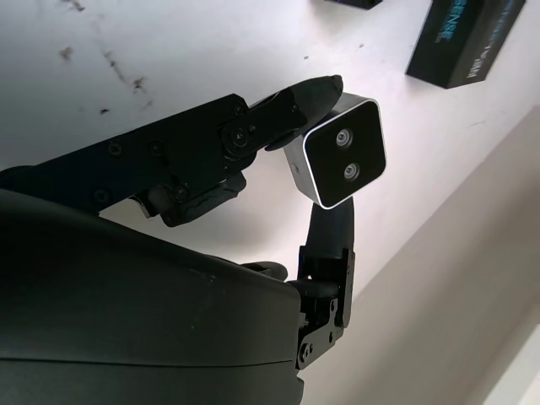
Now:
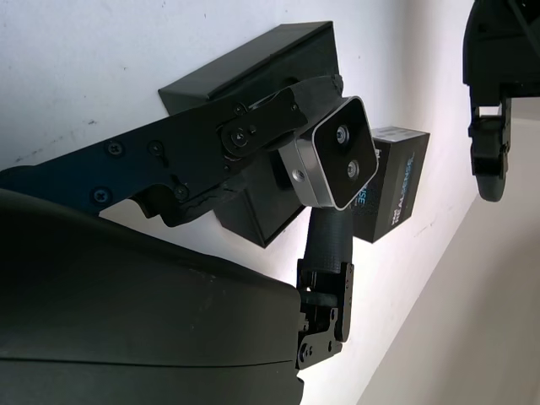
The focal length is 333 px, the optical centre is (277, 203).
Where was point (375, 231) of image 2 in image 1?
[452, 74]
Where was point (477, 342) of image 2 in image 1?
[485, 258]
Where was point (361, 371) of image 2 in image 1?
[377, 254]
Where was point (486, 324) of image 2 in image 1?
[498, 243]
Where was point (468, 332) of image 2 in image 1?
[478, 248]
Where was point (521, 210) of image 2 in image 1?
out of view
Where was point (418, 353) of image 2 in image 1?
[424, 259]
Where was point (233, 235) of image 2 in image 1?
[314, 21]
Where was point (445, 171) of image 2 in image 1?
[518, 60]
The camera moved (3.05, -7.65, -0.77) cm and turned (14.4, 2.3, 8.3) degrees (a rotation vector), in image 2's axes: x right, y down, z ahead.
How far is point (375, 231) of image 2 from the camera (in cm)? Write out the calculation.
In image 1: (452, 74)
Lens distortion: small
With the camera's turn undone = (452, 74) rotated by (-14.4, -2.3, -8.3) degrees = (411, 144)
Disparity in y = 144 − 231 = -87 px
Pixels from centre = 144 − 203 = -59 px
Depth = (focal length × move down − pixels from centre × move ahead) ÷ disparity = (333 × (-7.65) − (-59) × (-0.77)) ÷ (-87) = (-2547.45 − 45.43) ÷ (-87) = -2592.88 ÷ (-87) = 29.8 cm
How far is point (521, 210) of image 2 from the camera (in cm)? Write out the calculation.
In image 1: out of view, so can't triangulate
Depth ≈ 101.5 cm
